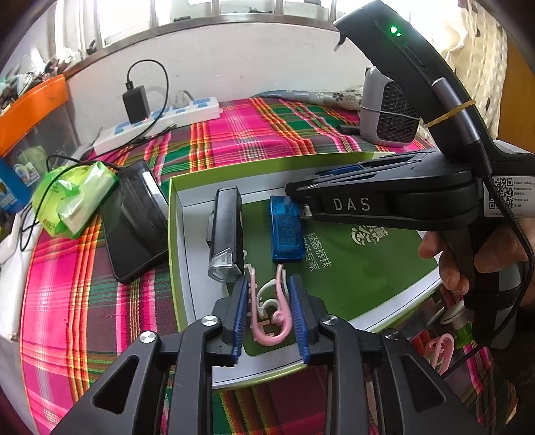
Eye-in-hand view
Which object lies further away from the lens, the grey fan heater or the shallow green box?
grey fan heater
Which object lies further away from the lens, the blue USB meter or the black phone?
black phone
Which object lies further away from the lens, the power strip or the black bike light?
power strip
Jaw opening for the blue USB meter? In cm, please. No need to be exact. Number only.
2
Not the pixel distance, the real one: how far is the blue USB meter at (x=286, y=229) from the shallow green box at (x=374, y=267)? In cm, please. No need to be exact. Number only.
8
